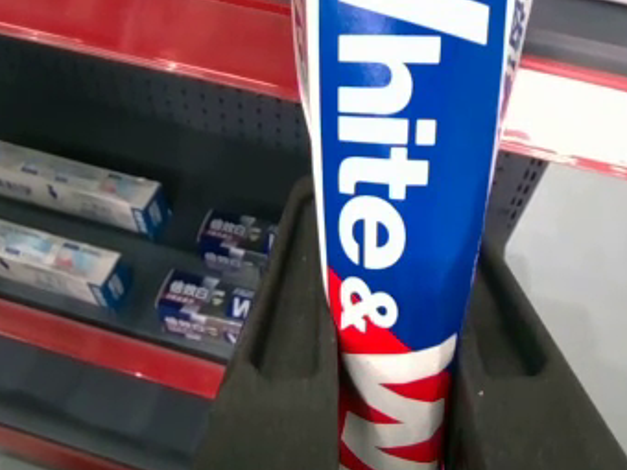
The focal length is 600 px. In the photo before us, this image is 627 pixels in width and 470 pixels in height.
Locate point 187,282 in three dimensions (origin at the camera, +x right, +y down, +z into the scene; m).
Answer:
(-0.144, 0.055, 0.703)

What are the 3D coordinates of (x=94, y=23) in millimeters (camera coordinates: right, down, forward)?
(-102, -100, 283)

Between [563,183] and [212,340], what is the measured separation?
1128 millimetres

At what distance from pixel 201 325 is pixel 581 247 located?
1.047m

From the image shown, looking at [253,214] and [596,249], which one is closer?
[253,214]

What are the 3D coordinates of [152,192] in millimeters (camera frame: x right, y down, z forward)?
(-198, -53, 752)

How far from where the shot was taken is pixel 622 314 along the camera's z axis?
4.311 feet

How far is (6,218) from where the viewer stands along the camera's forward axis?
0.771 m

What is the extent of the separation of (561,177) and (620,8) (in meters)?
1.336

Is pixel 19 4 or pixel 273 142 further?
pixel 273 142

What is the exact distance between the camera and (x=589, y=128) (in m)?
0.254

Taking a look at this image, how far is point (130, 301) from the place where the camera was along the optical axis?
2.383ft

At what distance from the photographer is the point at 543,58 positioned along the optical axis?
24.5cm

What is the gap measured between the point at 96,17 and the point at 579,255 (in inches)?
52.54

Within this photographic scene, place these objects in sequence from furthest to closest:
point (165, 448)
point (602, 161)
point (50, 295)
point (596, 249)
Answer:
point (596, 249)
point (165, 448)
point (50, 295)
point (602, 161)

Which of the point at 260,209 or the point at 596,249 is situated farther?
the point at 596,249

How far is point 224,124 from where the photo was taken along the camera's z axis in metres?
0.857

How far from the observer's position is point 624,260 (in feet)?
4.548

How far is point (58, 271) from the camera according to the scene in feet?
2.262

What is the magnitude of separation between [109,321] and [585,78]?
608mm

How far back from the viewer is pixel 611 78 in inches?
9.54

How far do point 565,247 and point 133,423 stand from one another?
1007 millimetres

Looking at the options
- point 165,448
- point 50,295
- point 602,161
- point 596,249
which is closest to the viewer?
point 602,161
